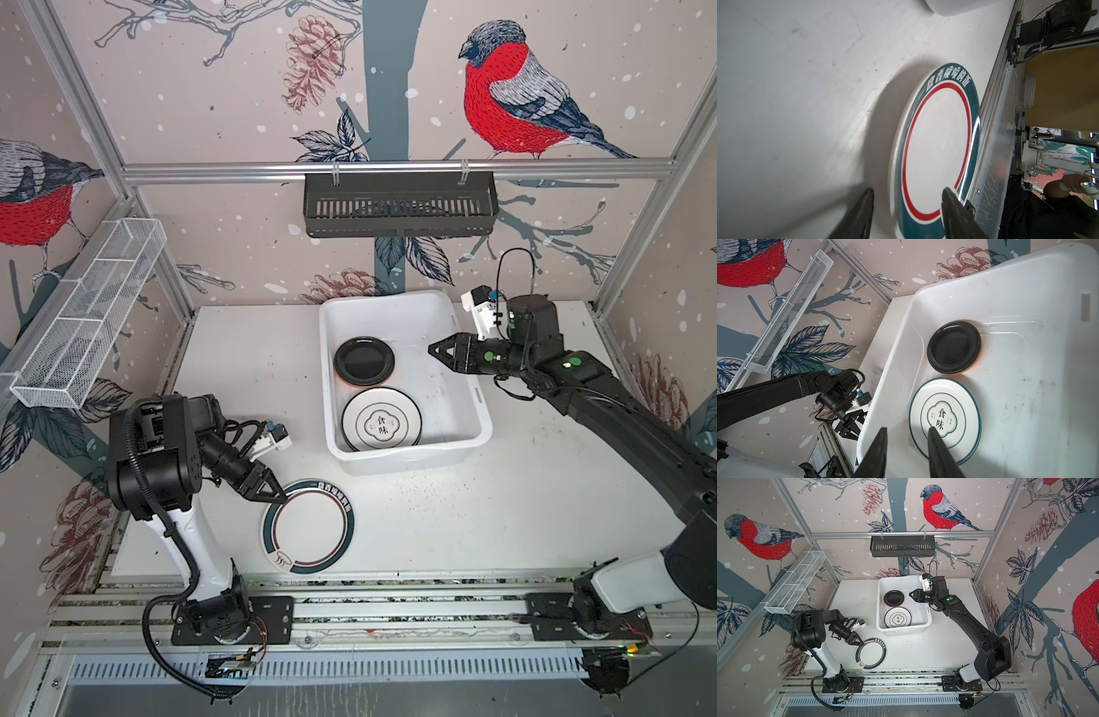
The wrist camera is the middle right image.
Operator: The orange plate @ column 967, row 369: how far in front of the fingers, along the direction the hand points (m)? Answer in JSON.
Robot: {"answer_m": 0.223}
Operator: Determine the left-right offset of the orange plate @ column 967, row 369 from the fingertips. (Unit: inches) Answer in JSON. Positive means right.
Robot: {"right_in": 6.1}
